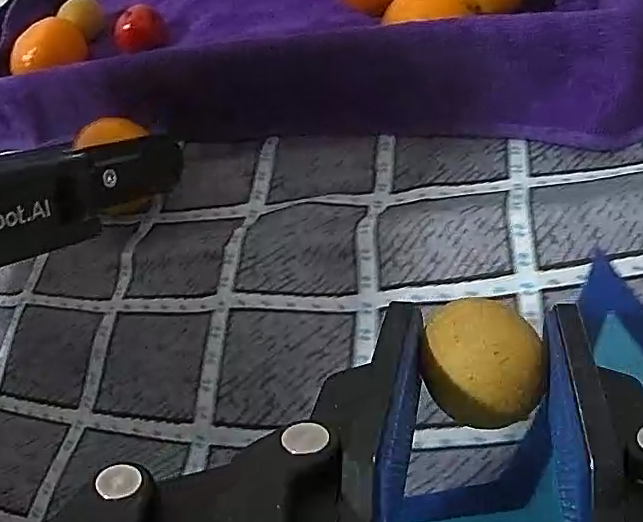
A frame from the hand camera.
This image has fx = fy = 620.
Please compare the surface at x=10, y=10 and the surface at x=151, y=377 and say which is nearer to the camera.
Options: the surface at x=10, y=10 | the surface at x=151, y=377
the surface at x=151, y=377
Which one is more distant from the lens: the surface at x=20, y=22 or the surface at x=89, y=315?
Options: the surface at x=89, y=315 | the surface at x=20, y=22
the surface at x=20, y=22
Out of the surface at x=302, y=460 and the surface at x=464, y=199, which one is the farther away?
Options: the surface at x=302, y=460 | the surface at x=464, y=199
the surface at x=464, y=199
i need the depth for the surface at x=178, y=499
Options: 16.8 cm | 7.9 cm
7.9 cm
